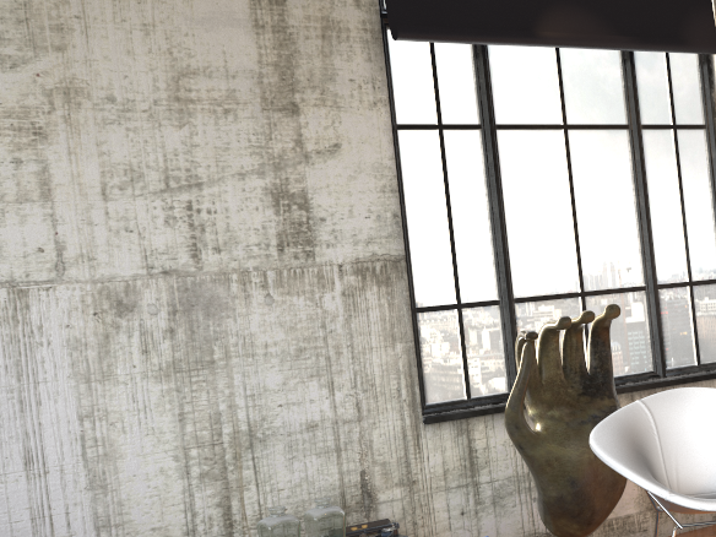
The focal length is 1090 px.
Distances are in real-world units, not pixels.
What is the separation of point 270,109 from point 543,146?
5.88ft

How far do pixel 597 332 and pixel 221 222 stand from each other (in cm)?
211

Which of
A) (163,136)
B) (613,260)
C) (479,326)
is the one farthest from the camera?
(613,260)

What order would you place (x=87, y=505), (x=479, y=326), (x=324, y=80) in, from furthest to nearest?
(x=479, y=326), (x=324, y=80), (x=87, y=505)

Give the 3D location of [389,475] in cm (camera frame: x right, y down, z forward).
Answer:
(17, 112, 583)

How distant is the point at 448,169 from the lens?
6.29 metres

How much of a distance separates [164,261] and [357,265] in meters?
1.03

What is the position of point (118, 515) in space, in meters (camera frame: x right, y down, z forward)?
(-1.13, 1.17, 5.22)

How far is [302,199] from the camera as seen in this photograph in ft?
18.9

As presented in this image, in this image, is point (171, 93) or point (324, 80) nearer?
point (171, 93)

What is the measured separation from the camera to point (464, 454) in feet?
19.8

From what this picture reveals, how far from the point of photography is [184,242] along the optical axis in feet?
18.0

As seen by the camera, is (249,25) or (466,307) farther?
(466,307)

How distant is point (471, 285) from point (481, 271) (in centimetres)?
11

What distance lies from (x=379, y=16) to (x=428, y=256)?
1.35 m

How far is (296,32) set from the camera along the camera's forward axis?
5.85m

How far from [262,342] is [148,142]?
1131 mm

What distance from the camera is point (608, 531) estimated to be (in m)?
6.41

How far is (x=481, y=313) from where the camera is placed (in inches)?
248

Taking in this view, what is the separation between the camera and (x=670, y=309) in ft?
22.7

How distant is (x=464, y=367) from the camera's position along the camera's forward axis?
6.20 meters

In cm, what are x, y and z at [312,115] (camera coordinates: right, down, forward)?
(-24, -80, 584)

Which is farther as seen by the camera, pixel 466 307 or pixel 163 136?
pixel 466 307
